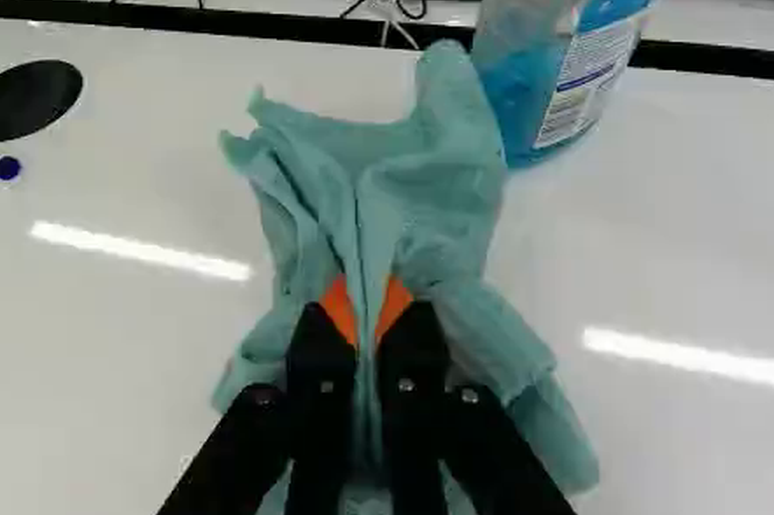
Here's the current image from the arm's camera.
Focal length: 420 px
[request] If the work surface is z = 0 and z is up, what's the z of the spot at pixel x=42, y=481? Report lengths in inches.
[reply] About 0.0 in
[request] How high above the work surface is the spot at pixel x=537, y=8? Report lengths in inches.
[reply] About 3.9 in
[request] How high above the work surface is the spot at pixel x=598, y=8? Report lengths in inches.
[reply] About 4.0 in
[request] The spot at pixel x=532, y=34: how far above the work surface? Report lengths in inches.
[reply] About 3.5 in
